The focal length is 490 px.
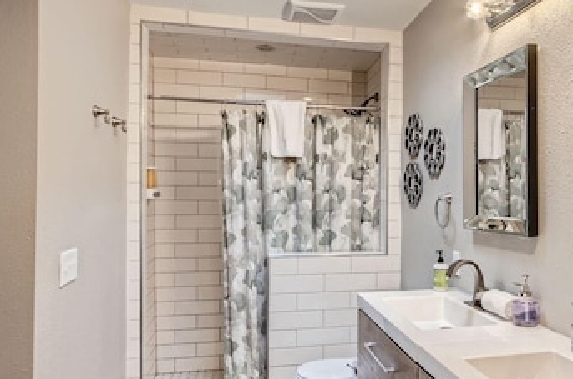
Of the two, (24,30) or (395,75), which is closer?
(24,30)

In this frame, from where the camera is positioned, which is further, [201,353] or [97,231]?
[201,353]

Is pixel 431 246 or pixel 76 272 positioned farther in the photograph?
pixel 431 246

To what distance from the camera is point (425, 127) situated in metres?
2.62

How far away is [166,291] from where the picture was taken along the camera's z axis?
147 inches

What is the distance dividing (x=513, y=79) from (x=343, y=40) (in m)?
1.44

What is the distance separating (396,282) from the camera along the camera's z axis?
302 cm

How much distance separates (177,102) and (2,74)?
2153 millimetres

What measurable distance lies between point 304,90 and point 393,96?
1.00 metres

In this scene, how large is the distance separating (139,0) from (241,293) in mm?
1759

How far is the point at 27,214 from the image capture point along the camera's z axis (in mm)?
1646

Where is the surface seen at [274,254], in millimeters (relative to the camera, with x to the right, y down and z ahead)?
(-56, 397, 3066)

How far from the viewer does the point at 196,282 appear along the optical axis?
377 centimetres

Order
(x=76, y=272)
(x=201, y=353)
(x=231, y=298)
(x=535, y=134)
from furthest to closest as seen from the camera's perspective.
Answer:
1. (x=201, y=353)
2. (x=231, y=298)
3. (x=76, y=272)
4. (x=535, y=134)

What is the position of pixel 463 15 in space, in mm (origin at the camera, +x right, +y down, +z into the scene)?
(817, -801, 2161)

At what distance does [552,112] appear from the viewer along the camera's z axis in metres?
1.56

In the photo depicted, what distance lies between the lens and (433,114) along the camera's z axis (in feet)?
8.22

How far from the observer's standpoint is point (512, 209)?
1761 mm

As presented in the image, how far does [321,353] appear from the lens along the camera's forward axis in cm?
296

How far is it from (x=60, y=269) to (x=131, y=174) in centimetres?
109

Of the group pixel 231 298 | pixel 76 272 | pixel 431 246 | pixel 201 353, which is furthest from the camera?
pixel 201 353

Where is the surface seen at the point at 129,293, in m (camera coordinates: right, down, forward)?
(-0.84, 0.56, 2.86)

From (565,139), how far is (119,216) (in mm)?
2158
